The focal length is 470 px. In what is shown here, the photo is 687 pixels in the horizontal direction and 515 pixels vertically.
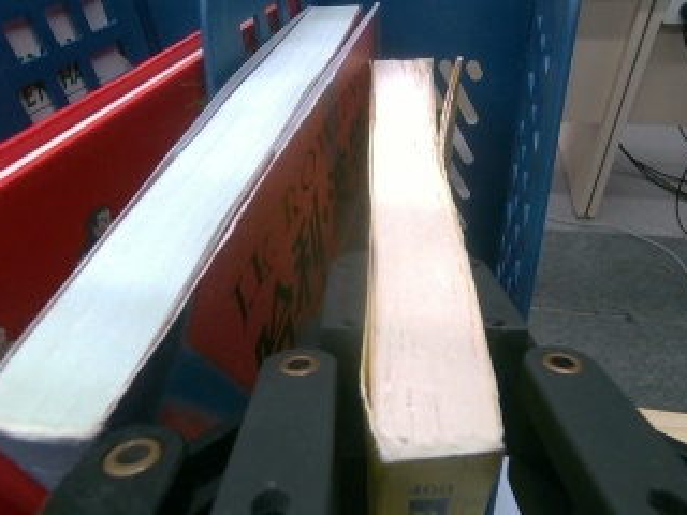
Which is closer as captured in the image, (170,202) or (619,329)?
(170,202)

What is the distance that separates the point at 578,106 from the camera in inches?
49.63

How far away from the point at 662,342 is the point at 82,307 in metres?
1.333

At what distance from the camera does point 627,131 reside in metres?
1.834

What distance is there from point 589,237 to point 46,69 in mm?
1495

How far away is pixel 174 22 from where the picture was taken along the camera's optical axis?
207mm

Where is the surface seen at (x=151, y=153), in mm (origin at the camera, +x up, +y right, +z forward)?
(24, -45, 110)

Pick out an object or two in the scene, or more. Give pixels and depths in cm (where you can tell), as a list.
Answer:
- red book (262, 280): 8.5 cm
- yellowed paperback (424, 267)

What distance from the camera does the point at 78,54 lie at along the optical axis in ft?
0.584

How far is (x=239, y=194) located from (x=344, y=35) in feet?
0.291

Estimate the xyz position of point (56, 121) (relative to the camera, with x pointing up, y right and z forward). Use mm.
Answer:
(27, -58, 96)

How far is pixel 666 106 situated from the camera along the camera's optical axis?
119.7 centimetres

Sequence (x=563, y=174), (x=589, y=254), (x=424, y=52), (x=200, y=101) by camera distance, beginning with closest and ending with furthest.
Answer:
(x=200, y=101)
(x=424, y=52)
(x=589, y=254)
(x=563, y=174)

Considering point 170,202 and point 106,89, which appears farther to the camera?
point 106,89

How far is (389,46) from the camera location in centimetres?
18.8

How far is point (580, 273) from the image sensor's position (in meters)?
1.284

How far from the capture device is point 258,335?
78 millimetres

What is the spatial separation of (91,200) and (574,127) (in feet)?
5.736
